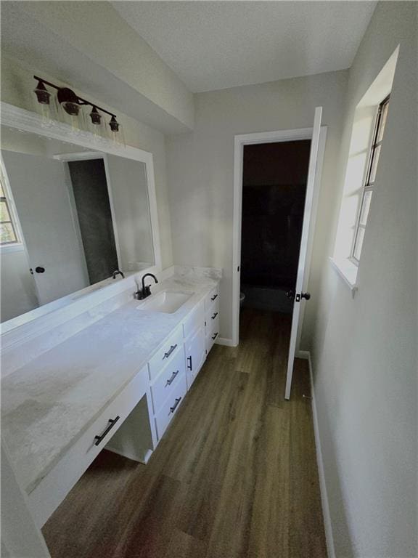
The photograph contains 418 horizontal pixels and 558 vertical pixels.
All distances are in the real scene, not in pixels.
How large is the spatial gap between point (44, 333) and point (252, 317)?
261 centimetres

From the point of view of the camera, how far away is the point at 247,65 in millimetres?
1592

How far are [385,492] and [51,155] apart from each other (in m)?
2.04

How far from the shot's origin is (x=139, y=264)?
2039 mm

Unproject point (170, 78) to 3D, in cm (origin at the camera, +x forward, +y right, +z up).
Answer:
(161, -28, 146)

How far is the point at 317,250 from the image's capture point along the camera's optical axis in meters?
2.05

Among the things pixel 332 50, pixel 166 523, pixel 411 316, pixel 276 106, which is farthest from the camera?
pixel 276 106

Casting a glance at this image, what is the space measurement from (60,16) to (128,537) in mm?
2357

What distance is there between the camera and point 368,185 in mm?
1484

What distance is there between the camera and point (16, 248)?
45.3 inches

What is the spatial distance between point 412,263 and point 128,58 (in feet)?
5.54

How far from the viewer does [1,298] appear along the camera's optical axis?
106 centimetres

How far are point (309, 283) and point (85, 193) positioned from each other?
203cm

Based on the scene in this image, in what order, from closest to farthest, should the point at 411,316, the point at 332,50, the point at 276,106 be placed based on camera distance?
the point at 411,316, the point at 332,50, the point at 276,106

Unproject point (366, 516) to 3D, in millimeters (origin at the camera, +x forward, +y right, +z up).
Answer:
(767, 544, -823)

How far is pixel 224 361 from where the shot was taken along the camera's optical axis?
2.36m

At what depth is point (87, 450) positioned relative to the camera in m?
0.86

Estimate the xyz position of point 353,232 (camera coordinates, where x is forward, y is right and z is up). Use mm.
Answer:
(1668, 1086, 353)

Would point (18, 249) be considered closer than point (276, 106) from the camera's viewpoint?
Yes

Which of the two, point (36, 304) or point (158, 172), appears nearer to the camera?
point (36, 304)

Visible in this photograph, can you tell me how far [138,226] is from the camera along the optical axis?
1.99 meters

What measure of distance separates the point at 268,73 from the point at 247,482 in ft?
9.18
